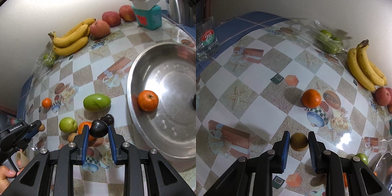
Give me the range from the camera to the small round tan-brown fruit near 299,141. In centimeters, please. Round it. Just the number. 11
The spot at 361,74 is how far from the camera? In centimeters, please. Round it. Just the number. 26
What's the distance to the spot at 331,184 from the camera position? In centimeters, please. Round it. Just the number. 4
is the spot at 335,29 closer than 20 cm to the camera nope
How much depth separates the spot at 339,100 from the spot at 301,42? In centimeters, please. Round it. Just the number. 5
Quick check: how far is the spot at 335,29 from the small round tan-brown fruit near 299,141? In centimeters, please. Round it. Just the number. 43
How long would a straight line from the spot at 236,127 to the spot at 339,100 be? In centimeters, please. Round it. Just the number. 23
